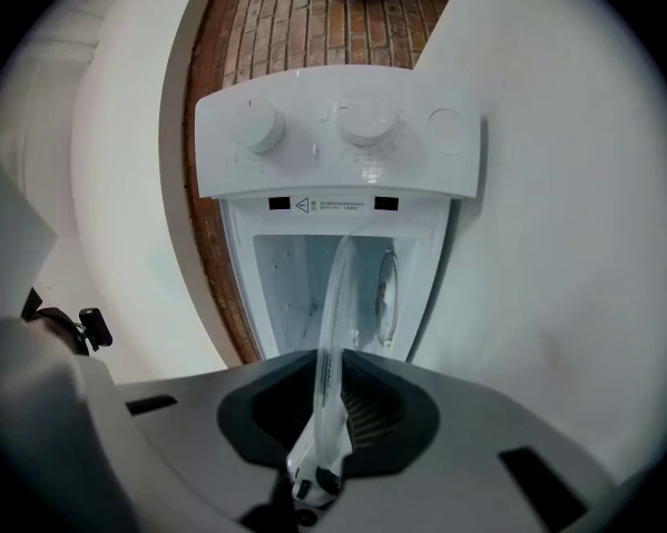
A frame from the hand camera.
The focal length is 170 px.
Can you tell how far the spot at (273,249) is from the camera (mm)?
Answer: about 228 mm
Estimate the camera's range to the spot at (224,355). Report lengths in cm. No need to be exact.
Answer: about 68 cm
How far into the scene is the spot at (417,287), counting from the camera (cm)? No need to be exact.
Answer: about 20 cm
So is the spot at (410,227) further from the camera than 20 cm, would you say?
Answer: no
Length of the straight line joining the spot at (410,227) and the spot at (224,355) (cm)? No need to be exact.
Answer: about 93 cm
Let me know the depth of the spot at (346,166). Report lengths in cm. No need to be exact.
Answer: about 11 cm
